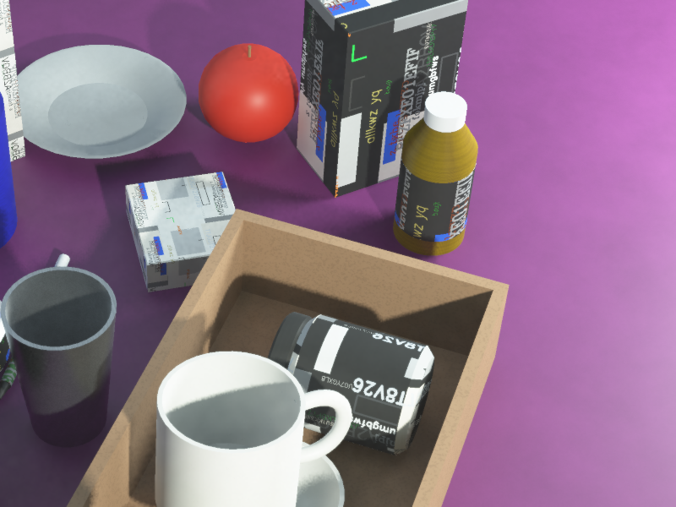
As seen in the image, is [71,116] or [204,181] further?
[71,116]

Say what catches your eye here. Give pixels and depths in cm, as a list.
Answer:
- mug [236,419]: 101.3 cm
- plate [99,100]: 130.5 cm

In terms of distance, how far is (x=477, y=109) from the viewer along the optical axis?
4.375 ft

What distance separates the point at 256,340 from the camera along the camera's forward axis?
1130 millimetres

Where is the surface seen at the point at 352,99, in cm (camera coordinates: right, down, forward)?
(1.1, -11.5, 117.9)

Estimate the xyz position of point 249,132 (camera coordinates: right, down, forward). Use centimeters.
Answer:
(-7.0, -9.6, 125.0)

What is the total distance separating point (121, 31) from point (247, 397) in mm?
492

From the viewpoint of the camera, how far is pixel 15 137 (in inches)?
48.75

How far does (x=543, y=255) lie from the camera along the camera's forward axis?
121.4 cm

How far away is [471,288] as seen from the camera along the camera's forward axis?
1086mm

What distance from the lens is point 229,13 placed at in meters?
1.408

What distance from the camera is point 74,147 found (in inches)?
49.38

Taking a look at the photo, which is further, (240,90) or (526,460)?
(240,90)

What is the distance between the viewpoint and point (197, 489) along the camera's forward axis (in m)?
0.935

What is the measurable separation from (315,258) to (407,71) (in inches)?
6.80

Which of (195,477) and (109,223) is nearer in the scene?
(195,477)

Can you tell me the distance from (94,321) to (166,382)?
0.108 meters

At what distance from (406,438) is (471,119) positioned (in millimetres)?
381
